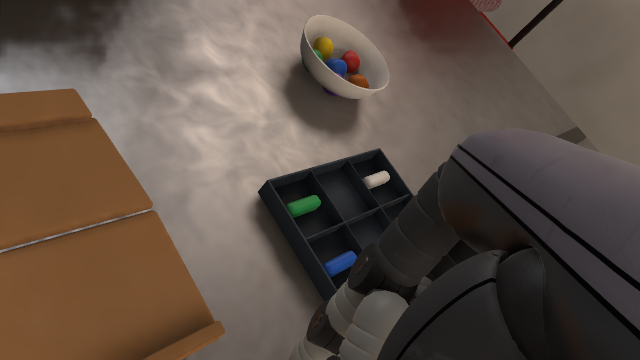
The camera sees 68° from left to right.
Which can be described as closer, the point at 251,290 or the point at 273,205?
the point at 251,290

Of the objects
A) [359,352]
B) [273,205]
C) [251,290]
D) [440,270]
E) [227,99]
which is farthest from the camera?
[227,99]

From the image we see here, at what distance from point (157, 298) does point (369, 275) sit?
8.93 inches

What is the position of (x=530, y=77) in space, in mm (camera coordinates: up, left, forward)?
(286, -588, 1333)

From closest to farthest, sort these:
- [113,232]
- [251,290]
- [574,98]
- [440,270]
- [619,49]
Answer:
[440,270] < [113,232] < [251,290] < [619,49] < [574,98]

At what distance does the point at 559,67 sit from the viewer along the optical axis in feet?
8.38

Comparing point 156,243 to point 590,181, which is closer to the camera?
point 590,181

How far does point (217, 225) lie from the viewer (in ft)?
1.64

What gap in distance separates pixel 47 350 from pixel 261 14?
629 millimetres

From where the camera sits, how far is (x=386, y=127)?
2.579ft

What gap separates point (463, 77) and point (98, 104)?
813mm

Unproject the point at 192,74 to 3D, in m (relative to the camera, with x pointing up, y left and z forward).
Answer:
(0.135, 0.163, 0.611)

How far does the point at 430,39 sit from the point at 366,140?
48.8cm

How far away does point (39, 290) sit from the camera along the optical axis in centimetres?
28.5

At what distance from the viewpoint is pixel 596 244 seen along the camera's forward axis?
61mm

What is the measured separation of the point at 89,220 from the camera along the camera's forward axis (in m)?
0.32

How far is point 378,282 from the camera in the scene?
0.452 ft

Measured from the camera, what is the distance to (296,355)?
15.7 centimetres

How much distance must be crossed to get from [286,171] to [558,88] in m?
2.43

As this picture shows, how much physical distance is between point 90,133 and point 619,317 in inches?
15.35

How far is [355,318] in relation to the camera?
0.423 feet

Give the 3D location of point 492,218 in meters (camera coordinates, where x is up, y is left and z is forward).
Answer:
(-0.007, -0.032, 0.090)

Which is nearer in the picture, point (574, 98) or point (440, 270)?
point (440, 270)
